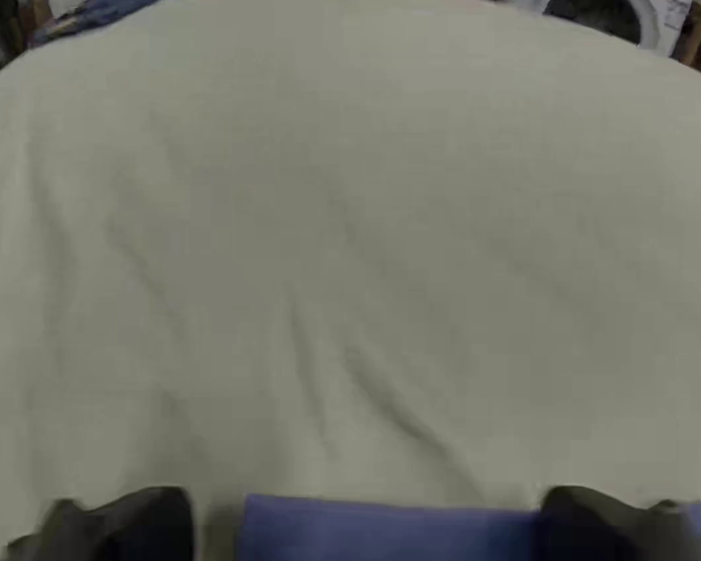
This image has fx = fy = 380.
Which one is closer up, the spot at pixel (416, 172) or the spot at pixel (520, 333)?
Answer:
The closer one is the spot at pixel (520, 333).
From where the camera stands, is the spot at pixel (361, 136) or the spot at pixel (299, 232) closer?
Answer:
Pretty sure it's the spot at pixel (299, 232).
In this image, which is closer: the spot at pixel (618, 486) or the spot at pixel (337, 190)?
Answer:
The spot at pixel (618, 486) is closer to the camera.
